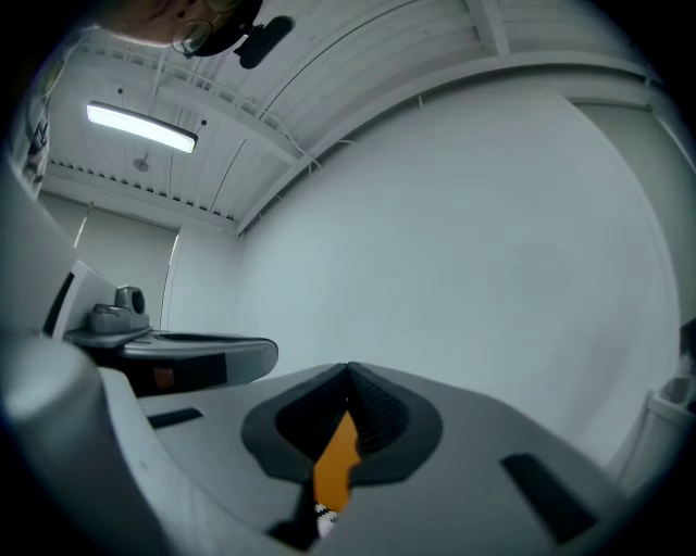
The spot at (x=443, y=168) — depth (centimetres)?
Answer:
66.0
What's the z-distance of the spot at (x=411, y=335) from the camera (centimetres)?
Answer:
63.3
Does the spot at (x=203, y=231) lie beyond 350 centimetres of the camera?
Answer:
No
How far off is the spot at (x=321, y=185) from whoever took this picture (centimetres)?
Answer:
130.4
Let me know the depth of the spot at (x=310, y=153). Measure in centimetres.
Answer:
124.9
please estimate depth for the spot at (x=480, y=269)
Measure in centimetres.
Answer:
51.6
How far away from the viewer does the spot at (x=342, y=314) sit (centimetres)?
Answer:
87.8
